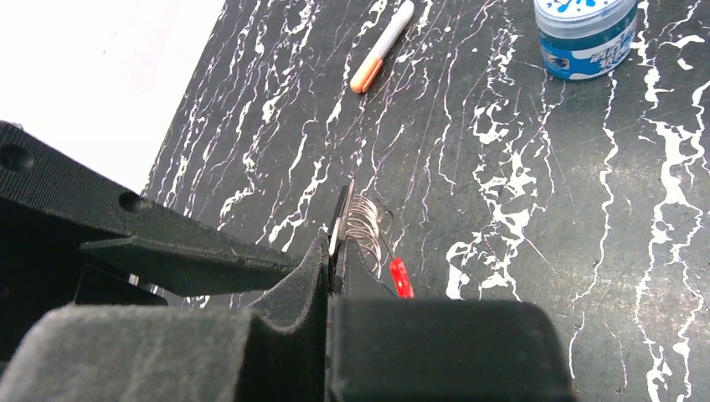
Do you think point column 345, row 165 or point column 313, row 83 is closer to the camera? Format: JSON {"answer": "point column 345, row 165"}
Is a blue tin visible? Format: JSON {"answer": true}
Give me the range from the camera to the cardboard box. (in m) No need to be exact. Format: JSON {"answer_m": null}
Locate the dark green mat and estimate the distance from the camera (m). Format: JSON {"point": null, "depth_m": null}
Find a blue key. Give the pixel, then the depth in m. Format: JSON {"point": null, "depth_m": null}
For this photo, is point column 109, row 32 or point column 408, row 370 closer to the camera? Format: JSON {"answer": "point column 408, row 370"}
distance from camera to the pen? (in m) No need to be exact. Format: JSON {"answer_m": 0.41}
